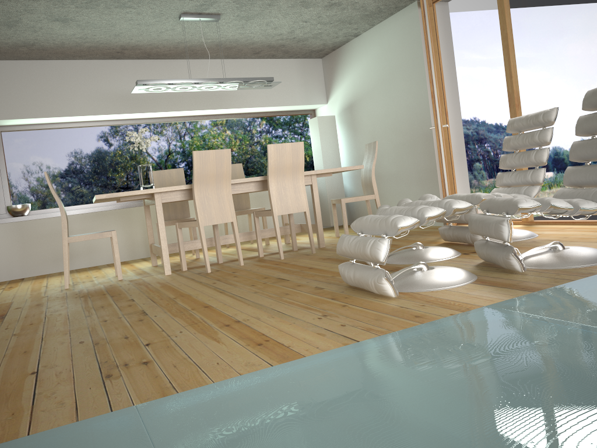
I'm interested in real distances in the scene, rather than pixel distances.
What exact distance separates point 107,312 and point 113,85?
3965 mm

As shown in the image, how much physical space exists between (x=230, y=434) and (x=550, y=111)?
144 inches

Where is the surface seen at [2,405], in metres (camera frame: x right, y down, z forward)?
(-0.98, 0.65, 1.71)

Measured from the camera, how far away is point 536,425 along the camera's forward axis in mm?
1143

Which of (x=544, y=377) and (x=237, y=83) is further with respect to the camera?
(x=237, y=83)

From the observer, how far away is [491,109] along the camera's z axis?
19494 mm

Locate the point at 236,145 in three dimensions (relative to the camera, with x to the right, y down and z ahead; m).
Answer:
(-0.89, -0.90, 7.39)

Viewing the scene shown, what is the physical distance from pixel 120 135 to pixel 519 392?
6283 mm

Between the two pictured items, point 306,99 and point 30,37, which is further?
point 306,99

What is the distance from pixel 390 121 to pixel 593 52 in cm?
250

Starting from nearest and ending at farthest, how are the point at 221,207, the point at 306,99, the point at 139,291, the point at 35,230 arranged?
the point at 139,291 → the point at 221,207 → the point at 35,230 → the point at 306,99

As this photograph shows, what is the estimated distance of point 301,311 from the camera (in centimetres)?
251

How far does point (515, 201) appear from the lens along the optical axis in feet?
9.00

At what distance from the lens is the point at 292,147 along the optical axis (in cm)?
460

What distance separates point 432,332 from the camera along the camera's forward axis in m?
1.90

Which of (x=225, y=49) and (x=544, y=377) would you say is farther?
(x=225, y=49)

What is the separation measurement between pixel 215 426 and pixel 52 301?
2969 millimetres

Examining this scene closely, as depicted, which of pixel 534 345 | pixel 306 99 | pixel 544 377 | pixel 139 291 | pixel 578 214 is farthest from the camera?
pixel 306 99

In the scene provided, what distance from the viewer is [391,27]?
6002mm

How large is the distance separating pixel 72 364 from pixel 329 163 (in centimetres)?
528

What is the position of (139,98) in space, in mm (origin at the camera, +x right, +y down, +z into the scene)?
(-1978, -1359, 6410)

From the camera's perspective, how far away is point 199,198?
4.34 m

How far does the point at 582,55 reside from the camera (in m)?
4.13
